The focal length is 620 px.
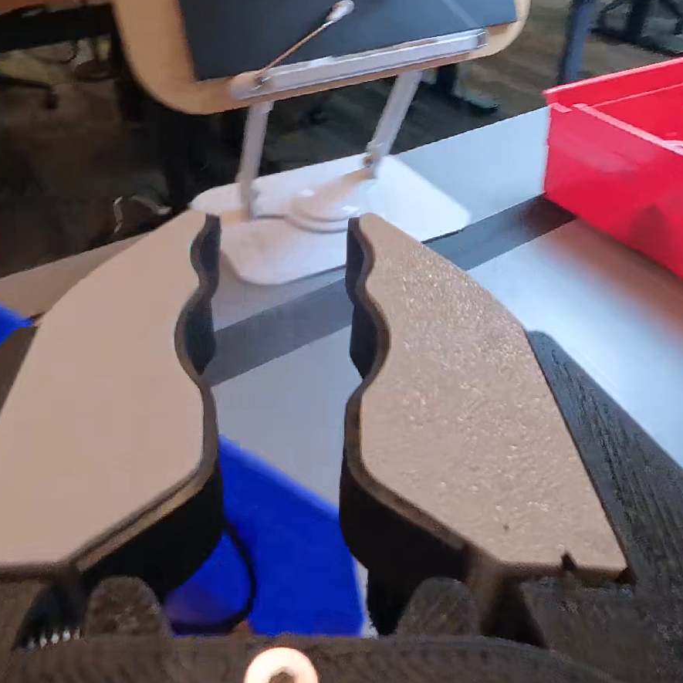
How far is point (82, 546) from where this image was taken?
65mm

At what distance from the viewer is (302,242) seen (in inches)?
21.08

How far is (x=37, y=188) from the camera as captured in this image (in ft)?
6.350

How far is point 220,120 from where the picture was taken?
91.21 inches

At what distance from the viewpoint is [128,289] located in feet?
0.322

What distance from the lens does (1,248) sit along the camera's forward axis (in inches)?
66.43

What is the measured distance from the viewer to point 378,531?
0.076 meters

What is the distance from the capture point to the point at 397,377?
87 millimetres

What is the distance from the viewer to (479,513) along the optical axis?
73mm
